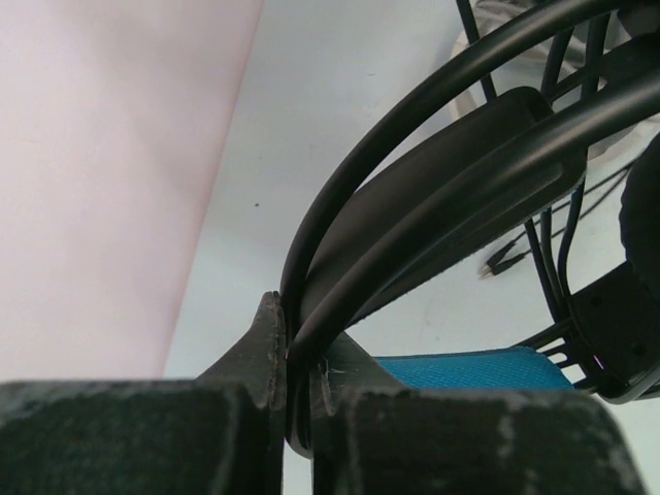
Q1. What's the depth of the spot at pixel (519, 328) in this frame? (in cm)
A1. ~41.8 cm

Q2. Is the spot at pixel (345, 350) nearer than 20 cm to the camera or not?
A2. yes

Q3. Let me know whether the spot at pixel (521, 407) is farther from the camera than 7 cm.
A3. no

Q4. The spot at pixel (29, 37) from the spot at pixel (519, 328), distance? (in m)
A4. ~0.586 m

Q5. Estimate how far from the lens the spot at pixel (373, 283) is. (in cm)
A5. ~8.7 cm

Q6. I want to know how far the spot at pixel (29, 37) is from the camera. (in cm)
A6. ~45.9 cm

